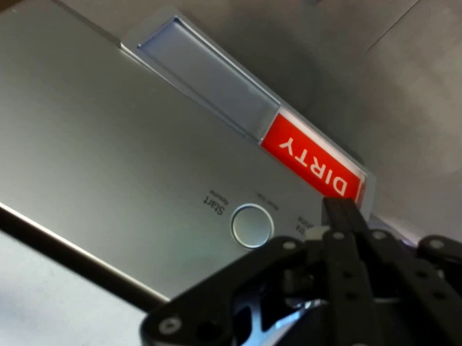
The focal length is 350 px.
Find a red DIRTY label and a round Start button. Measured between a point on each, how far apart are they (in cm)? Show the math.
Red DIRTY label: pixel (310, 156), depth ≈ 22.7 cm
Round Start button: pixel (252, 226), depth ≈ 17.4 cm
Difference in the image plane ≈ 5.0 cm
Depth difference = 22.7 − 17.4 = 5.3 cm
Distance = √(difference in the image plane² + depth difference²) = √(5.0² + 5.3²) = 7.3 cm
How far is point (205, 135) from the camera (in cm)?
18.2
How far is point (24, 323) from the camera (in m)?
0.120
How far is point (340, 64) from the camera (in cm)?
83.8
